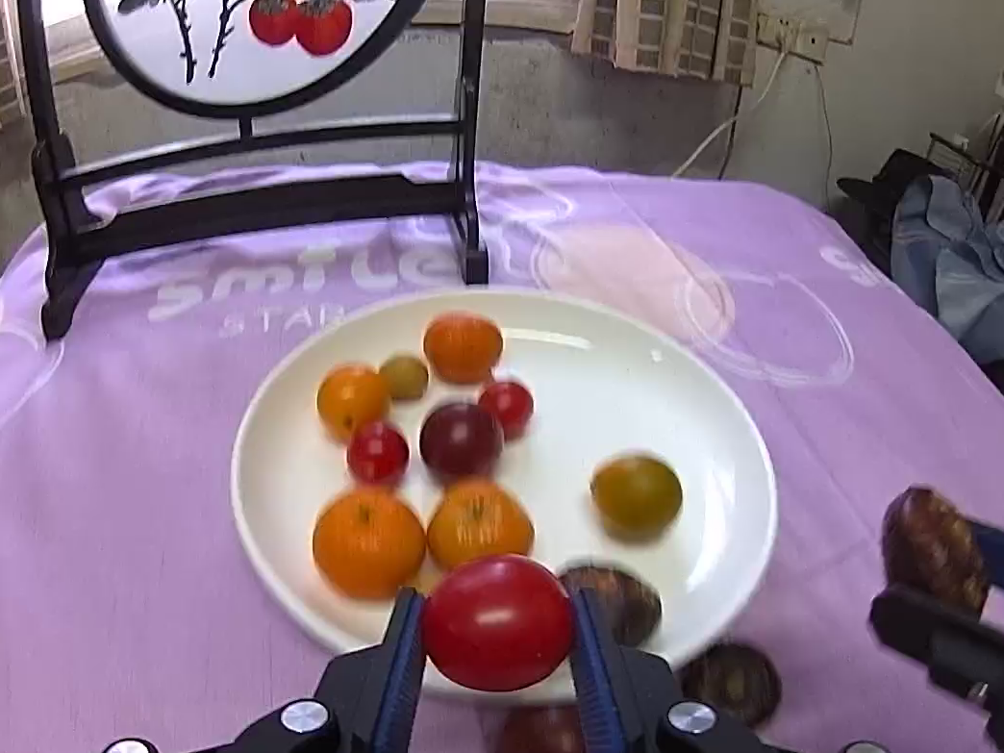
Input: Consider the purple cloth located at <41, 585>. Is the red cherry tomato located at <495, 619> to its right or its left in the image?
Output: right
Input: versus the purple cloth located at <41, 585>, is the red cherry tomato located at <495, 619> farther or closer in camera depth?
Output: closer
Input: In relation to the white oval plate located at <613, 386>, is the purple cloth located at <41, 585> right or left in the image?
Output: left
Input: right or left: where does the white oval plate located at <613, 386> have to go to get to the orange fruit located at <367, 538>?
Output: left
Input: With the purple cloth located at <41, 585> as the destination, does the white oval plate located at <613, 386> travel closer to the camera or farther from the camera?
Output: closer
